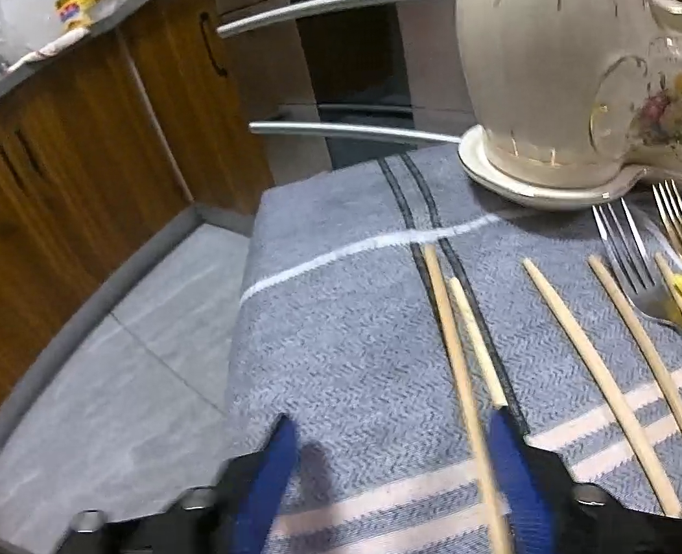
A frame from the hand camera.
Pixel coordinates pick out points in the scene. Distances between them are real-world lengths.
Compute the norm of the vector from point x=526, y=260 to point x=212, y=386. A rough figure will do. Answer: 77 centimeters
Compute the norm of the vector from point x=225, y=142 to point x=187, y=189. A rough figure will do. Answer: 38 centimeters
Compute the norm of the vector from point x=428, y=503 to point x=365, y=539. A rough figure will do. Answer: 2 centimeters
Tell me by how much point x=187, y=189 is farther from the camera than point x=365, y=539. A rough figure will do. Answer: 111 centimeters
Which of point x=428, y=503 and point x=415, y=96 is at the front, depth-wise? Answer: point x=428, y=503
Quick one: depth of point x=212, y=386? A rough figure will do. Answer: 80 centimeters
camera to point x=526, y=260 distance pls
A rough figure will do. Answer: 16 centimeters
